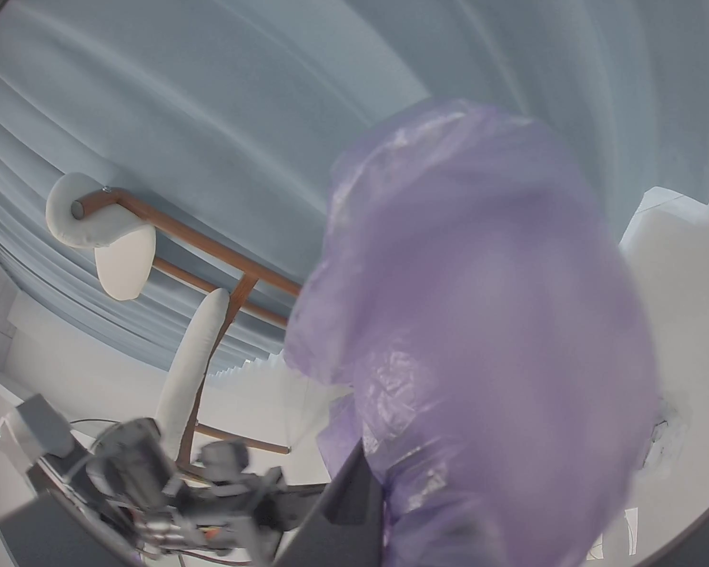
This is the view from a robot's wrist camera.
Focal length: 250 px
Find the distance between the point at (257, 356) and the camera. The point at (257, 356) sits about 112.9 cm away.
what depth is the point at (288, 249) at Its depth is about 48.4 cm.
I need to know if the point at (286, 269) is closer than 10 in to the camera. No.
